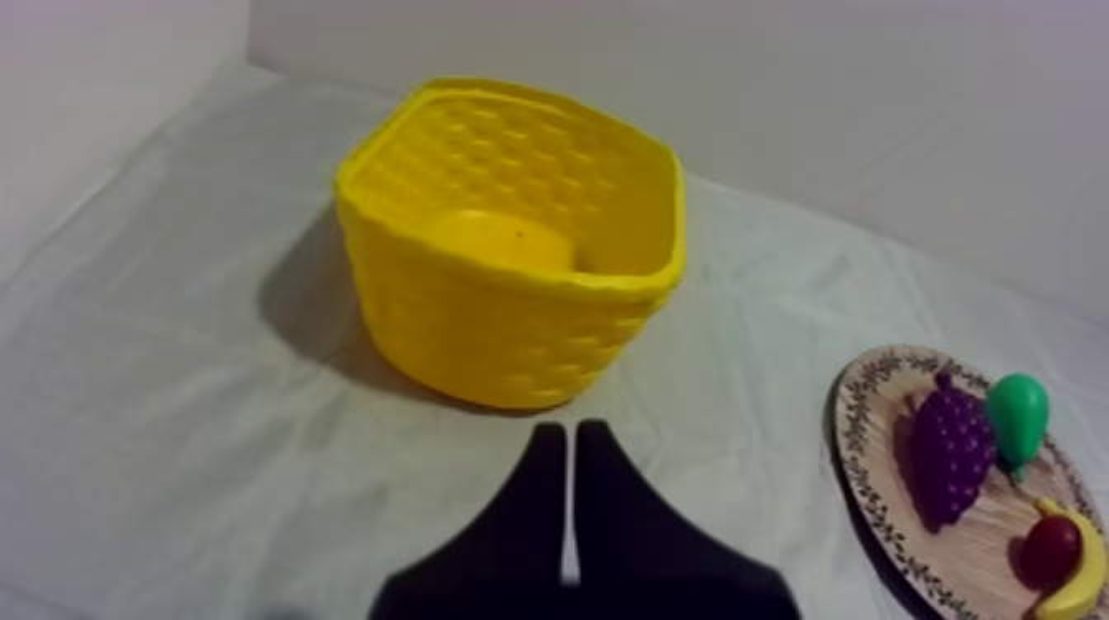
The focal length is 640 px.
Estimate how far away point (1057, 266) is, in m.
0.731
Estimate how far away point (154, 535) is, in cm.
24.7
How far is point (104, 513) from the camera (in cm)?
24.4
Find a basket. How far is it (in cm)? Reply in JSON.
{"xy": [510, 203], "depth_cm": 51.7}
